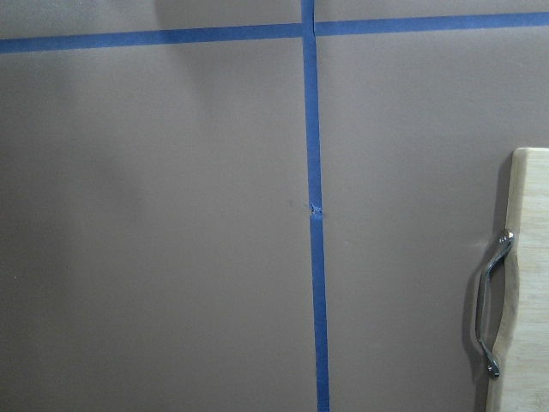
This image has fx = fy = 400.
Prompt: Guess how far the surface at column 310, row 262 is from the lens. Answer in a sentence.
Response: The distance from the camera to the surface at column 310, row 262 is 31.3 cm.

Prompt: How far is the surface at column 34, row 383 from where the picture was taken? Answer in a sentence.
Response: The estimated depth of the surface at column 34, row 383 from the camera is 32.3 cm.

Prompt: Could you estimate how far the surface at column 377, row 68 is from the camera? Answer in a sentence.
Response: Seen from the camera, the surface at column 377, row 68 lies at a depth of 29.7 cm.

